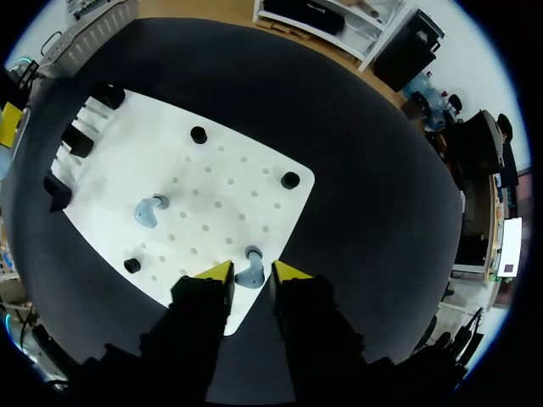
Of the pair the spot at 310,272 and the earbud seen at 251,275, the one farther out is the spot at 310,272.
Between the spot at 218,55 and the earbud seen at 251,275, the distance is 22.7 cm.
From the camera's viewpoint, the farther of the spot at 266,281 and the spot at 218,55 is the spot at 218,55.
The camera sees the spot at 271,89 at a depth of 15.8 cm.
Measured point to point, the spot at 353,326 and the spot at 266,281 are 11.6 cm apart.
